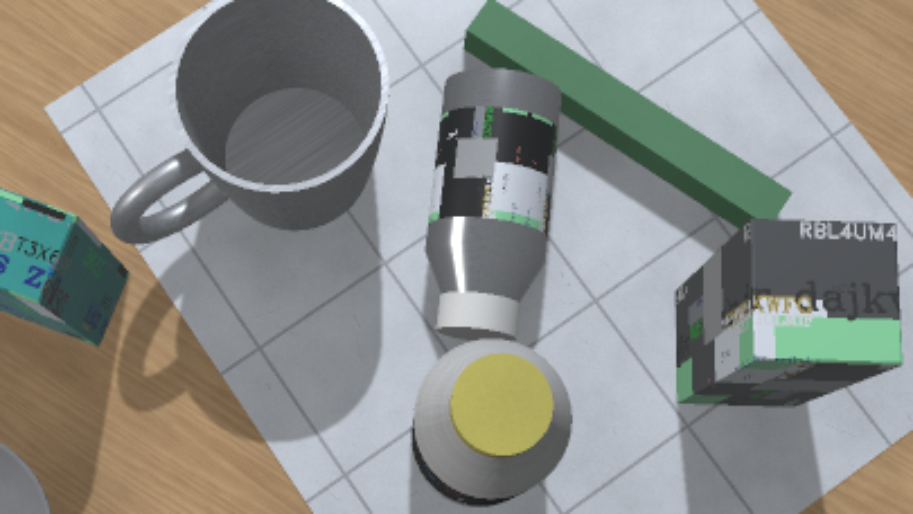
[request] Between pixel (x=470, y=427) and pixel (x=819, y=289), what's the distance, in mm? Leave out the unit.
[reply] 115
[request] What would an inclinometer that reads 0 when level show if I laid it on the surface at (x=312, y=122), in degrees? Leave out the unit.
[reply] 0
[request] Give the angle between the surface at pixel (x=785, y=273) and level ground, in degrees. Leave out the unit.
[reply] 0
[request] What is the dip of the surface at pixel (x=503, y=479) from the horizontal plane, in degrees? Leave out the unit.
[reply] 63
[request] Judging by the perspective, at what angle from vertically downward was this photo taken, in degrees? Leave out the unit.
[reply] 13
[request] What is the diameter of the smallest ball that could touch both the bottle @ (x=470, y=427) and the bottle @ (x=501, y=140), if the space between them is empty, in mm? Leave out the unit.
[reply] 11
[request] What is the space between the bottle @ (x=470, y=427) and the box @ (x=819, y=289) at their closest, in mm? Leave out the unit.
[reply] 52
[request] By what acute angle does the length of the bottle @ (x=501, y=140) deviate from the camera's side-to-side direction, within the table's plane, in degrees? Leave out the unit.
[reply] 84
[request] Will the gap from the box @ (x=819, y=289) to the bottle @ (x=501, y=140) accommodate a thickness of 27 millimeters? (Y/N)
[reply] Y.
